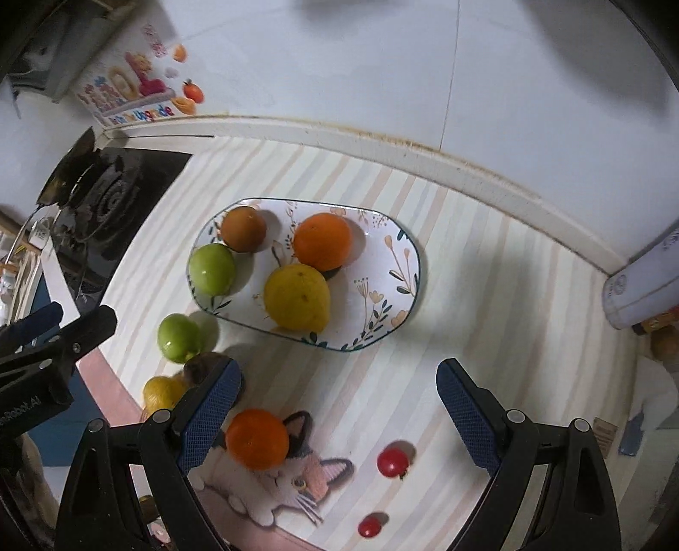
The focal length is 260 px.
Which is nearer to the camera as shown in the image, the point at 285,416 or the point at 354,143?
the point at 285,416

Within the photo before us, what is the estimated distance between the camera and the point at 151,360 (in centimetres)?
27.6

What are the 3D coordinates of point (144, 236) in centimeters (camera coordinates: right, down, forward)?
(-33.2, -7.1, 36.1)

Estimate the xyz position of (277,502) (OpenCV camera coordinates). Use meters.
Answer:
(-0.066, 0.239, 0.197)

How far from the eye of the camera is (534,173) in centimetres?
22.3

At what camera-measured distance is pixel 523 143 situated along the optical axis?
20.3cm

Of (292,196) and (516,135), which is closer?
(516,135)

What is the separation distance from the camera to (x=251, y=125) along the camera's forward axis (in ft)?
1.214

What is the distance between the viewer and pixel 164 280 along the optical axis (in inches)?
12.54

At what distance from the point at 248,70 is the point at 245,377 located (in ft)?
1.299

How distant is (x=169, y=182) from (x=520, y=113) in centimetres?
53.9

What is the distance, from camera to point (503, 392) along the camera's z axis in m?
0.214

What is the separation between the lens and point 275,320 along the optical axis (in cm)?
23.0

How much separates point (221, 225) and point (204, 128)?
1.032ft

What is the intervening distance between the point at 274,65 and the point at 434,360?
39.5 cm

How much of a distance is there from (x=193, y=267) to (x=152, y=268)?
0.151 m

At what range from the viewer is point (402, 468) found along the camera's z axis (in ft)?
0.603

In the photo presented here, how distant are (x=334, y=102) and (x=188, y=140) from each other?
0.368m

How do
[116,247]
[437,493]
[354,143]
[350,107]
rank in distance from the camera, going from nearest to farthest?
[437,493] < [350,107] < [354,143] < [116,247]

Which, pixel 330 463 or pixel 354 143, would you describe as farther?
pixel 354 143

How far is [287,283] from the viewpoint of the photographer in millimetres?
221

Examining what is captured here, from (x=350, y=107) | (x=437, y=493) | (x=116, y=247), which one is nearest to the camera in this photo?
(x=437, y=493)

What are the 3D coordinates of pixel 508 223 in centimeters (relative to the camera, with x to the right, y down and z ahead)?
(21.4, -6.8, 28.2)
